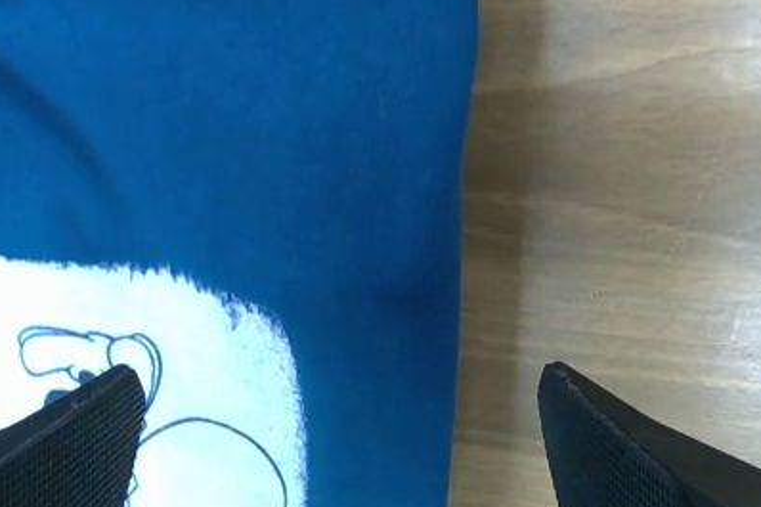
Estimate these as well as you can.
would 3.7 cm of forward travel leave the gripper short of the blue cloth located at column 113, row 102
Yes.

Left/right offset of the blue cloth with respect to the end effector?
Left: 5.6 cm.

